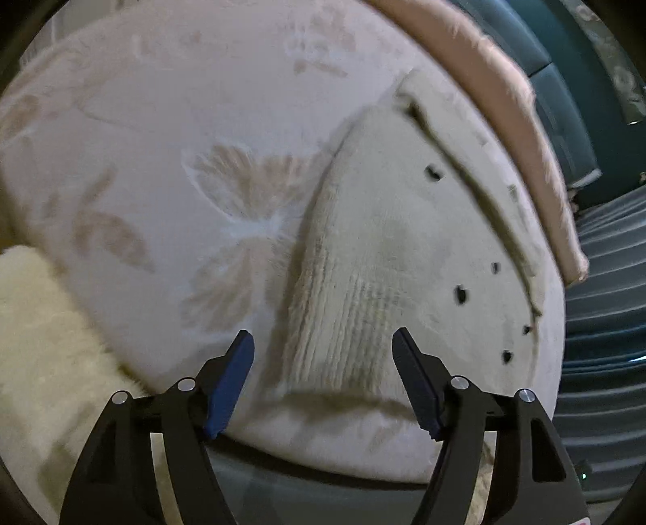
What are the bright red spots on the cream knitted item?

The spots are black, not red.

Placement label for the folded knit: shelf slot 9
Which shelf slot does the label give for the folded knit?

The label gives shelf slot 9 for the folded knit.

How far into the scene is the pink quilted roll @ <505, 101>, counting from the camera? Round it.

51 centimetres.

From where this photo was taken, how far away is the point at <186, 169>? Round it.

11 centimetres.

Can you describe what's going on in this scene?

A cream knitted item with dark spots lies folded on a pale round surface patterned with tan butterfly and leaf shapes. Two dark gripper fingers reach in from the bottom edge, one showing a blue pad. Fluffy cream material sits at the left, with a pink padded edge and blue-grey furnishings at the right.

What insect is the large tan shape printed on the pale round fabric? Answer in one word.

Butterfly

